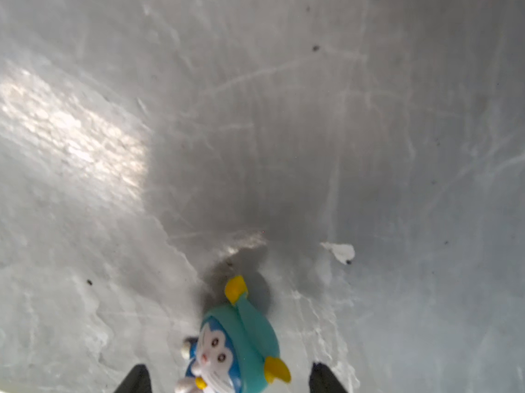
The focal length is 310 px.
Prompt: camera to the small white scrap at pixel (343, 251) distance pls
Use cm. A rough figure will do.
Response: Roughly 11 centimeters.

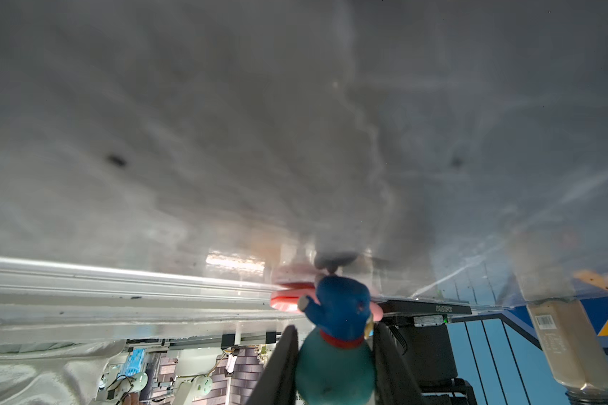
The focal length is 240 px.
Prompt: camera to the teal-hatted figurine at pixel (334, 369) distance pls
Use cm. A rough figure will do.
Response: Roughly 8 centimeters.

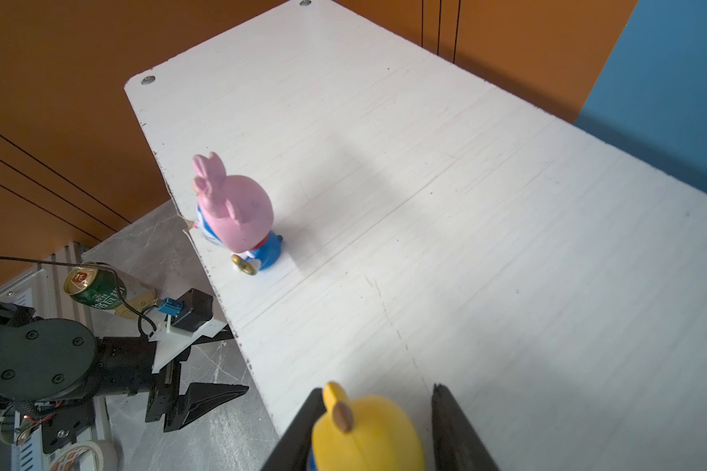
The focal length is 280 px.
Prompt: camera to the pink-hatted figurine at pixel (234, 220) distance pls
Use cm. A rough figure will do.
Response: Roughly 10 centimeters.

